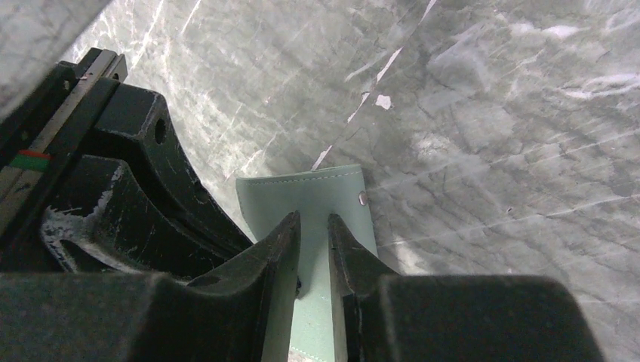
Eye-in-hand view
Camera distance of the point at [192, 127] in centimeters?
It's about 24.8 cm away.

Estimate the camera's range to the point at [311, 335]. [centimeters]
Depth: 20.9 cm.

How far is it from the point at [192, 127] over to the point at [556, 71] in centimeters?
That's roughly 22.6 cm.

